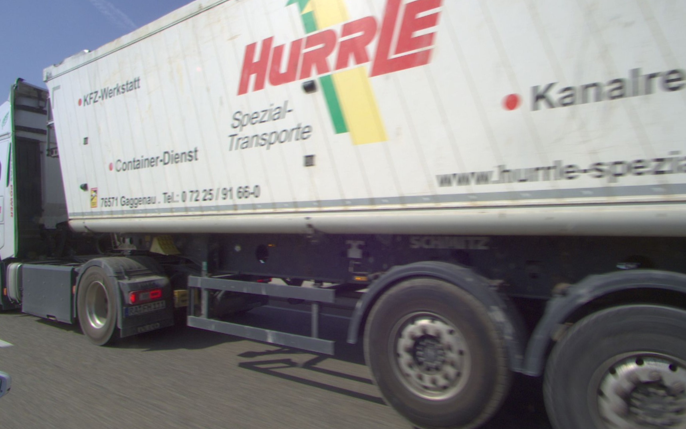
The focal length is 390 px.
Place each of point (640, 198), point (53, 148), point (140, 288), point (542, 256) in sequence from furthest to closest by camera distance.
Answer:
point (53, 148), point (140, 288), point (542, 256), point (640, 198)

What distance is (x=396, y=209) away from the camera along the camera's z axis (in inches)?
120

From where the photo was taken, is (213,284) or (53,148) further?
(53,148)

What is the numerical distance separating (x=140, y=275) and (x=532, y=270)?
4172 millimetres

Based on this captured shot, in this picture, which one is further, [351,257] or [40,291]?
[40,291]

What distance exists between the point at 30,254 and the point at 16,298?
0.90 m

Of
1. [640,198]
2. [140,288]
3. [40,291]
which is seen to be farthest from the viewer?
[40,291]

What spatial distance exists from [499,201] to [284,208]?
181 cm

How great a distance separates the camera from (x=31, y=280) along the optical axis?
638cm

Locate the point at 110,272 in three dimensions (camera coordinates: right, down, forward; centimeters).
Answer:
(-304, 73, 525)

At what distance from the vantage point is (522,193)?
227 centimetres

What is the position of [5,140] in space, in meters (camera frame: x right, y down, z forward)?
(-5.93, -1.25, 7.18)

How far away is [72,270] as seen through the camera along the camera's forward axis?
563cm

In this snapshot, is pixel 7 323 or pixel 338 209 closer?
pixel 338 209

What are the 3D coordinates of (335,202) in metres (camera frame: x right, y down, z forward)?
(-0.06, -0.09, 3.09)

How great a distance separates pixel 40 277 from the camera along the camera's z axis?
6185 mm

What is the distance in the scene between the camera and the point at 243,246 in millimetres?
4546

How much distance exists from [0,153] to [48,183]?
1911 mm

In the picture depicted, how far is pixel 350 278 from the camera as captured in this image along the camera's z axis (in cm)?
360

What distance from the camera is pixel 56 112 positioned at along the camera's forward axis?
6798 millimetres

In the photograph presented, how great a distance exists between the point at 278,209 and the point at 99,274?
319 cm

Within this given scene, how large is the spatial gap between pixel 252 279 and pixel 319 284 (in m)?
0.71

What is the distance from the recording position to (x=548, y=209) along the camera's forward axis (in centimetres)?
262
